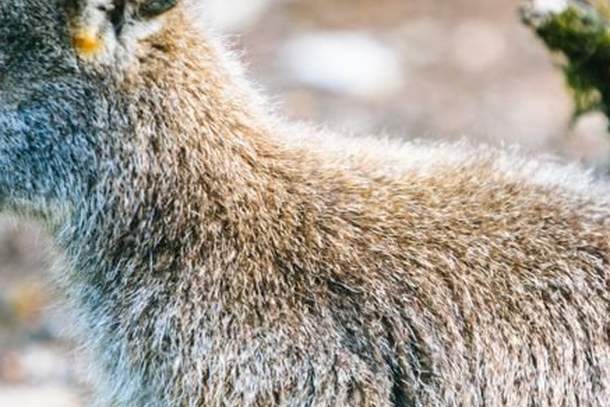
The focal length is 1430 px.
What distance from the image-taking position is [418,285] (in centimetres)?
367

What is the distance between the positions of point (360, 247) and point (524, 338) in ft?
1.59

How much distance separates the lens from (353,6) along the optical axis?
846 centimetres

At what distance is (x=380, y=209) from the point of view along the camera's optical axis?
3.81 metres

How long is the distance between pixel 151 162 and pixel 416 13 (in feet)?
16.0

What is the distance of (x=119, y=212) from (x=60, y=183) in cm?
20

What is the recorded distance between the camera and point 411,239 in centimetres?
375

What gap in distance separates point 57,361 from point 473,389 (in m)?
3.09

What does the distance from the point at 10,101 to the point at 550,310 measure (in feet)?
5.06

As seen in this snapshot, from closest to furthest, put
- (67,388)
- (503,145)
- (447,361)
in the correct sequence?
(447,361), (503,145), (67,388)

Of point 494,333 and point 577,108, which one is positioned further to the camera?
point 577,108

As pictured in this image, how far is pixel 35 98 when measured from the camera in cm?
387

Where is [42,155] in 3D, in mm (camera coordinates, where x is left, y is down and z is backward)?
(704, -129, -3890)

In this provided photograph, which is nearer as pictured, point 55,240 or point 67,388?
point 55,240

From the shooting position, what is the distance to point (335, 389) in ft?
11.7

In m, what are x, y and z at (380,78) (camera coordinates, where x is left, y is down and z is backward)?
(-0.41, -0.69, -7.83)

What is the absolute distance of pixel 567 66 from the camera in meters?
4.24

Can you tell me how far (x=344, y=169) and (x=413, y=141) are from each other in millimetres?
406

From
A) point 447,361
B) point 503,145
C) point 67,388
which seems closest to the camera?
point 447,361

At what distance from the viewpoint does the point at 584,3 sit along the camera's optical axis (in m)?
4.07

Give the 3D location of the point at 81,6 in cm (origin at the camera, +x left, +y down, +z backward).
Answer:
(58, -51, -374)

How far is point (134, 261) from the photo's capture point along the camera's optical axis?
12.5 ft
